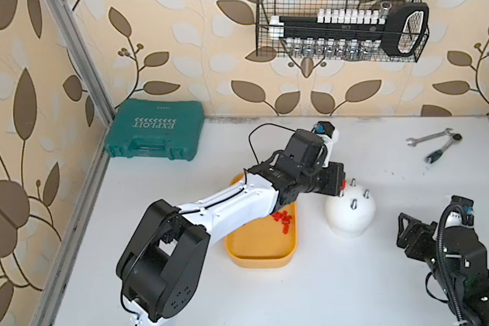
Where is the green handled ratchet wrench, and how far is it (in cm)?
(433, 156), 111.5 cm
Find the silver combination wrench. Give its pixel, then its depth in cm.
(412, 141), 116.9 cm
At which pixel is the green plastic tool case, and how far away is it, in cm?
(140, 129), 113.9 cm
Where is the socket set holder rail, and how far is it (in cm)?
(397, 28), 85.2 cm
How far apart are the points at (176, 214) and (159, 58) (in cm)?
69.9
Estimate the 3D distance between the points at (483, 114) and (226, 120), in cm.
79.0
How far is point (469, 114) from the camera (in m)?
1.260
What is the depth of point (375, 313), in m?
0.879
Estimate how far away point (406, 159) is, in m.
1.152
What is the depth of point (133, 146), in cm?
112.1
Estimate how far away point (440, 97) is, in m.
1.214
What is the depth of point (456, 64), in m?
1.122
